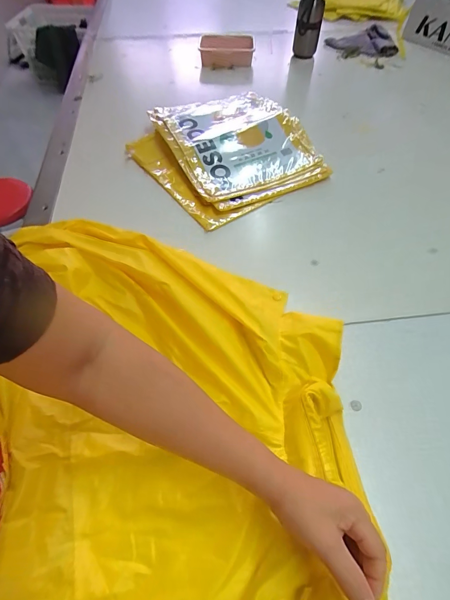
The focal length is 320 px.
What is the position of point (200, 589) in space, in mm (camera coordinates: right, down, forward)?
(-23, 278, 303)

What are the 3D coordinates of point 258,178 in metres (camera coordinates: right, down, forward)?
(0.068, -0.250, 0.650)

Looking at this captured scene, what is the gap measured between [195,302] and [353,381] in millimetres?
242

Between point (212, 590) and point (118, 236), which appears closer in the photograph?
point (212, 590)

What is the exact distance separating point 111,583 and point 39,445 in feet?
0.515

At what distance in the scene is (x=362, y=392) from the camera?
42.4cm

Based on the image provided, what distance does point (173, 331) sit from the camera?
429 mm

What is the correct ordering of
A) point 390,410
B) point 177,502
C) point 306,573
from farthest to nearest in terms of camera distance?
point 390,410, point 177,502, point 306,573

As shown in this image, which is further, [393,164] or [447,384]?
[393,164]

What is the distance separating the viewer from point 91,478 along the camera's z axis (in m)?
0.351

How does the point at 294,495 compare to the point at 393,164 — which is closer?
the point at 294,495

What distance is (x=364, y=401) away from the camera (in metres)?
0.418

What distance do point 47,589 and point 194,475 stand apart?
0.537 feet

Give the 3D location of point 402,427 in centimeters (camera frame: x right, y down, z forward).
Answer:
(22.7, 16.2, 40.3)

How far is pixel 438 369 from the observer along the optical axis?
0.449m

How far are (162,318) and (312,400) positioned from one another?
22.0 centimetres

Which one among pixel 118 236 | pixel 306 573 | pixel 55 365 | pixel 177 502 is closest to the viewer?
pixel 55 365

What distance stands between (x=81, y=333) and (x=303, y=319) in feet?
0.986

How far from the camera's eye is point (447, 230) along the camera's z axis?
1.893 feet

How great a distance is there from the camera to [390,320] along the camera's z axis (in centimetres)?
48.8

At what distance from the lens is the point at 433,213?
23.37 inches

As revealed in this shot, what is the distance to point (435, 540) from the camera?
1.112ft

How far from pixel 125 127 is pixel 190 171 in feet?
1.896
